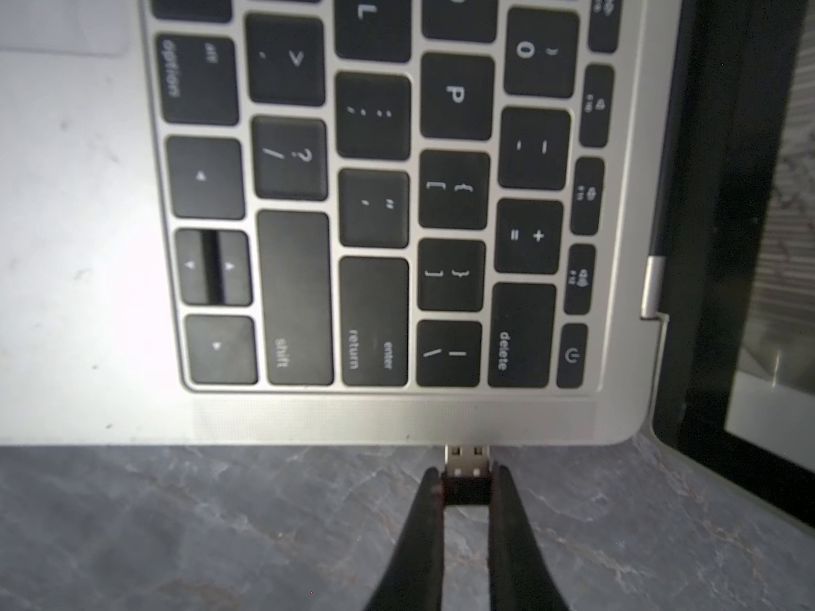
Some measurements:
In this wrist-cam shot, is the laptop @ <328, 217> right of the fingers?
No.

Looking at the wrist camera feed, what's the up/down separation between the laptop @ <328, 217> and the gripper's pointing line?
Up: 2.6 inches.

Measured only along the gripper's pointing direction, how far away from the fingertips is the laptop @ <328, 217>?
Approximately 0.6 inches.

